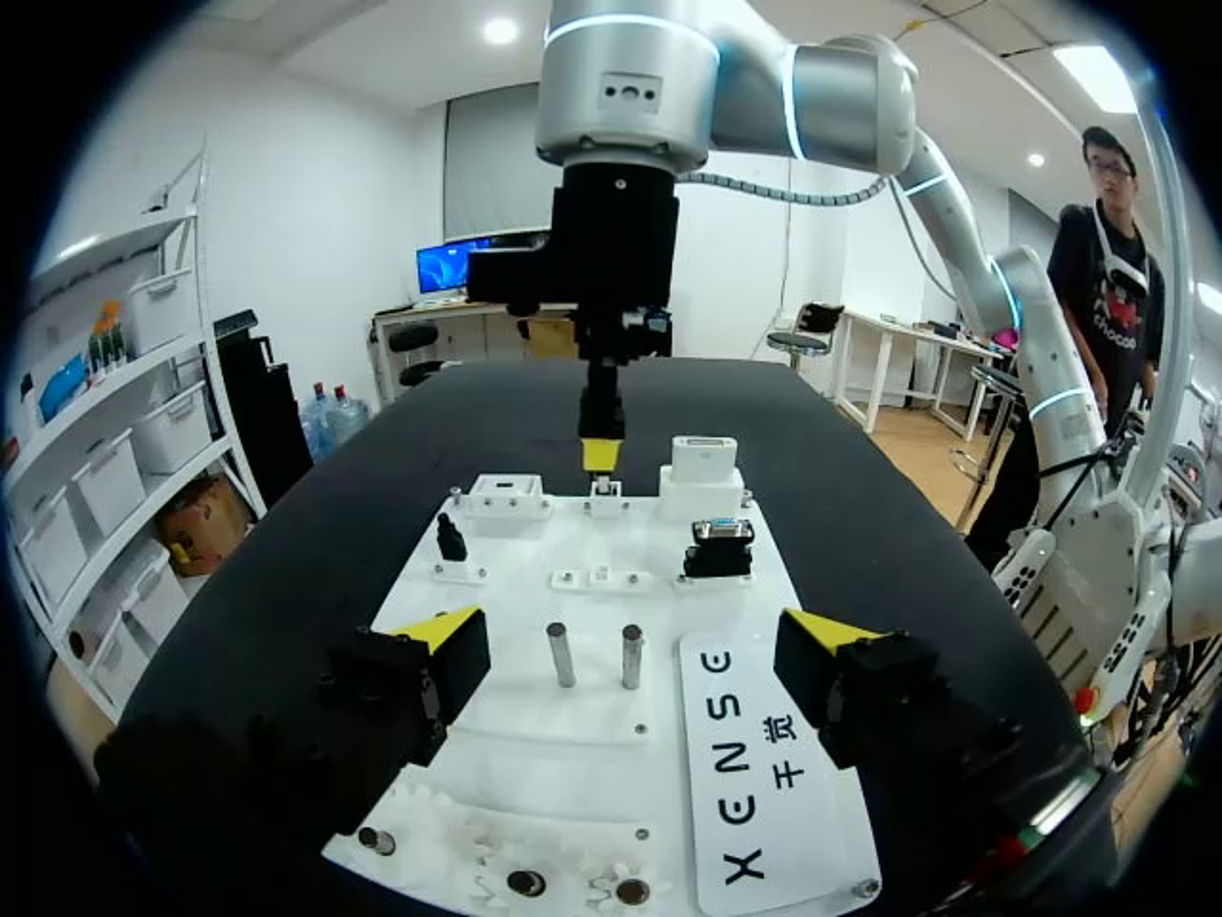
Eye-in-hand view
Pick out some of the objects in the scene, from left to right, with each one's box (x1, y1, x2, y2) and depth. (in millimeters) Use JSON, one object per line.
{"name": "plastic water bottle", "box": [300, 382, 334, 464], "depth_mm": 1474}
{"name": "plastic water bottle", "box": [327, 386, 369, 449], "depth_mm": 1543}
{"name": "black stool", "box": [388, 323, 445, 388], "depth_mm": 1802}
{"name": "computer monitor", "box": [416, 237, 491, 294], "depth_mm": 2389}
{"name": "metal peg", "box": [546, 623, 577, 688], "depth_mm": 151}
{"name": "metal peg", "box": [622, 625, 643, 690], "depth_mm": 147}
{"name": "black stool", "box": [768, 304, 844, 371], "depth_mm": 1809}

